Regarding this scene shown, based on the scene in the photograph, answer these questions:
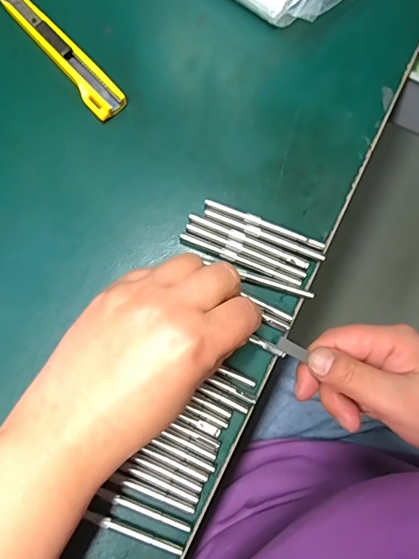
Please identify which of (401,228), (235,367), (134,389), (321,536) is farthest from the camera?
(401,228)

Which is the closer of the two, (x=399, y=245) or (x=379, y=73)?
(x=379, y=73)

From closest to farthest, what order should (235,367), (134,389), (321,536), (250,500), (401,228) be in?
(134,389)
(321,536)
(235,367)
(250,500)
(401,228)

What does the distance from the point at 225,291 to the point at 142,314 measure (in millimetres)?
44

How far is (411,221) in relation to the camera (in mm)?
1103

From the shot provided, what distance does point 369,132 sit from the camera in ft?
1.00

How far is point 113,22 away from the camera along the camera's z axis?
32.1 cm

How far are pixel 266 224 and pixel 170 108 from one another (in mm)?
106

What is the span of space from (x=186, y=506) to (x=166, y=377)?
9.8 cm

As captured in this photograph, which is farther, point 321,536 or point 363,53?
point 363,53

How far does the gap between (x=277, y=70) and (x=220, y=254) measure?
0.14 meters

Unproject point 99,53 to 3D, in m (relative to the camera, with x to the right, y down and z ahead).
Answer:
(-0.077, -0.157, 0.314)

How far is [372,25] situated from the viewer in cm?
32.5

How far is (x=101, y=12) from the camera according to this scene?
324 mm

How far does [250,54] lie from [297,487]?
32.4 cm

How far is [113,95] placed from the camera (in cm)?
29.5

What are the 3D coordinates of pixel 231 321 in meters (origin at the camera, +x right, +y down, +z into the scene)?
(0.010, 0.019, 0.202)

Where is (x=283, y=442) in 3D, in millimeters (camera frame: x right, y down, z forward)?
(68, 149, 394)

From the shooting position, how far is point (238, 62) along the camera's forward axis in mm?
313

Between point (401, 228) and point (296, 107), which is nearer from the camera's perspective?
point (296, 107)

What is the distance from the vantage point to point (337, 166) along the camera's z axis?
29.6 centimetres

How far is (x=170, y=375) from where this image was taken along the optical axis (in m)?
0.18

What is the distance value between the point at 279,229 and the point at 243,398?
0.346 feet
